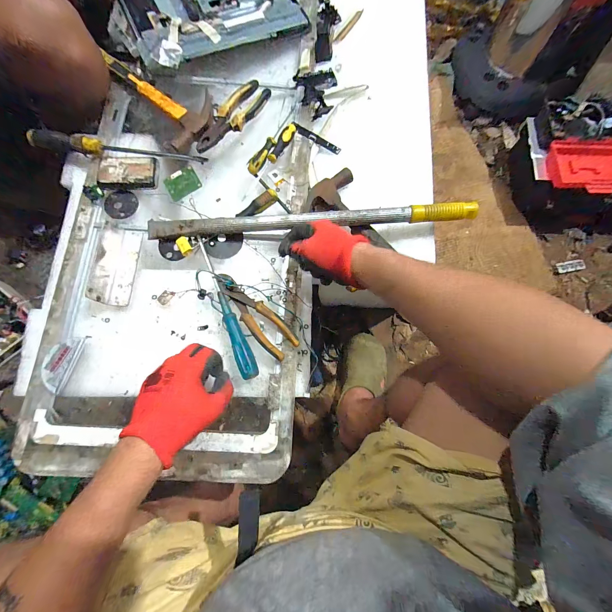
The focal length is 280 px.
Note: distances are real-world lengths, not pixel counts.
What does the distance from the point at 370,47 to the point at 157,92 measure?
17.83 inches

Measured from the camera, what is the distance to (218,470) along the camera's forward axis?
16.03 inches

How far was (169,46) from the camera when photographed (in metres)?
0.527

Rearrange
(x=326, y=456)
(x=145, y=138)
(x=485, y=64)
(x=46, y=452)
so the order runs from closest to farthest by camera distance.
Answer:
(x=46, y=452) → (x=145, y=138) → (x=326, y=456) → (x=485, y=64)

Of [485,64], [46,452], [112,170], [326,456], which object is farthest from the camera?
[485,64]

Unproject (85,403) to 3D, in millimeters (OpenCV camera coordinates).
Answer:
(-334, 148, 421)

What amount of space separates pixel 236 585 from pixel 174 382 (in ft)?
0.686

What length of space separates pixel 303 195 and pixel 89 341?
43.1cm

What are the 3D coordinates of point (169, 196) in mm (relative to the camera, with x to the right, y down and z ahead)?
(-244, -196, 498)

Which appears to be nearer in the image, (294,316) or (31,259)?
(294,316)

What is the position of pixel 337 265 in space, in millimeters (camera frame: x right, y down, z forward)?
(40, -51, 351)

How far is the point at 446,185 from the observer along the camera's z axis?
88.6 cm

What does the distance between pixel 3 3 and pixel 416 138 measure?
2.153 feet

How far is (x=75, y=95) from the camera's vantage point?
1.574ft

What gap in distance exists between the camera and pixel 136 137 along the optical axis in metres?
0.532

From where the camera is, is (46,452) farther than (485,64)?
No

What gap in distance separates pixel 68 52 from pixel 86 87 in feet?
0.156

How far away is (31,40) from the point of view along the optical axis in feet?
1.368

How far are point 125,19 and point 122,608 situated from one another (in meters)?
0.990

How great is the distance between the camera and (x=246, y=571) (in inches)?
11.11

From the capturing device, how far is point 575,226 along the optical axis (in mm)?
825

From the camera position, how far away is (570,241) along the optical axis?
85.3cm

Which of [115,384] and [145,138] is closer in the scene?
[115,384]
